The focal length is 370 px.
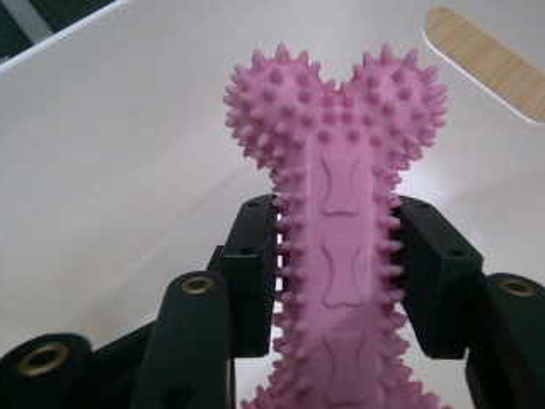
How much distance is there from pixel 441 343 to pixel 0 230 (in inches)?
6.78

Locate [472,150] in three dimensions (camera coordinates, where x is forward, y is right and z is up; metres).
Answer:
(0.218, 0.123, 0.033)

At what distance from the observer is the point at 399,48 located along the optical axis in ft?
0.700

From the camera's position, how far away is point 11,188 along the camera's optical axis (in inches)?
6.05

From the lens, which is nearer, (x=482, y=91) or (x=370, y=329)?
(x=370, y=329)

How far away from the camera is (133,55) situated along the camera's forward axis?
15.3 cm

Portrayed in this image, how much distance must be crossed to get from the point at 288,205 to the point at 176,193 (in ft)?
0.516

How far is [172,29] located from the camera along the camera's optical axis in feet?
0.514

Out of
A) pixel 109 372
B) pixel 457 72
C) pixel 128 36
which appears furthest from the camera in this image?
pixel 457 72

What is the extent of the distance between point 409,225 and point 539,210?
15.8cm

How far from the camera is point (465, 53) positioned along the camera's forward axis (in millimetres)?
184

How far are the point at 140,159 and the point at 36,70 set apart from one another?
0.067 metres

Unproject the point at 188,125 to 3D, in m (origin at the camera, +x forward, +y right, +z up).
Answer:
(0.201, -0.045, 0.042)

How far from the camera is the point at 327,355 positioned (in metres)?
0.076

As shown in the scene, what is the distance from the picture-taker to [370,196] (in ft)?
0.287

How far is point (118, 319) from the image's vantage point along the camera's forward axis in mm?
231

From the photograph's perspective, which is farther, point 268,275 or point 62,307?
point 62,307
